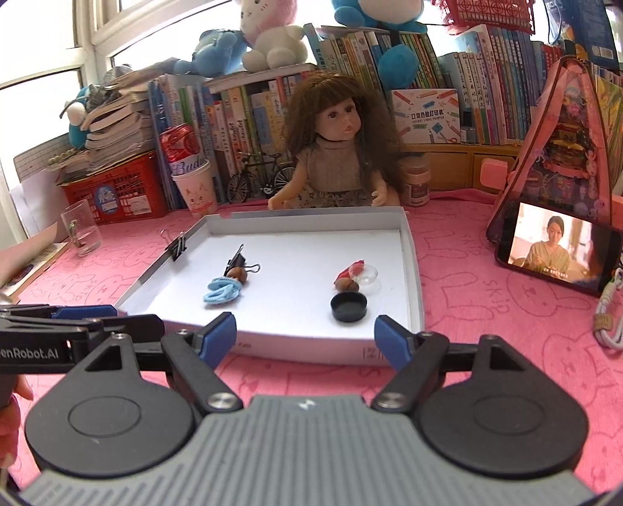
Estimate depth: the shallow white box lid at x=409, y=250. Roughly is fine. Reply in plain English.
Depth: 297 millimetres.
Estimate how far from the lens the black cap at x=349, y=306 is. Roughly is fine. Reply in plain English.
That's 263 millimetres.
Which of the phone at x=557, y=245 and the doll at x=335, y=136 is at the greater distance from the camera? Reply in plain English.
That's the doll.
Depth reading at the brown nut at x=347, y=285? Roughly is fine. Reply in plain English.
The brown nut at x=347, y=285 sits about 284 millimetres away.
